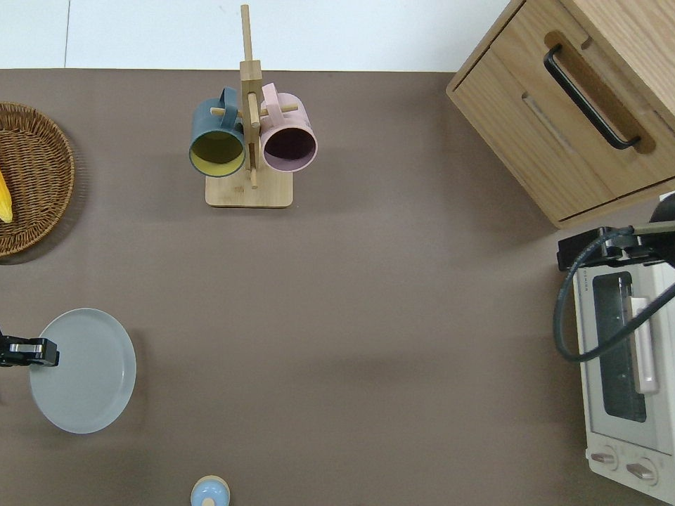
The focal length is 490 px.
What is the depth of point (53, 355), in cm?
69.5
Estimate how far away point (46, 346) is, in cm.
62.9
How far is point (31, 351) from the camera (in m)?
0.618
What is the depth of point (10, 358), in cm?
61.8
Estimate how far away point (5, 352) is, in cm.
59.7
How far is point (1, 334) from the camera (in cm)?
59.5
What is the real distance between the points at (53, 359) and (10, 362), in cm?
7.6
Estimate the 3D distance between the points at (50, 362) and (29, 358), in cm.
5.1
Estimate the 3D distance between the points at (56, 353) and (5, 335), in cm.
9.2
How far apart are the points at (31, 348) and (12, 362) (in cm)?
3.7
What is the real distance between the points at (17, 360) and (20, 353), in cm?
3.2
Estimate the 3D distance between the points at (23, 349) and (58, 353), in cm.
9.6
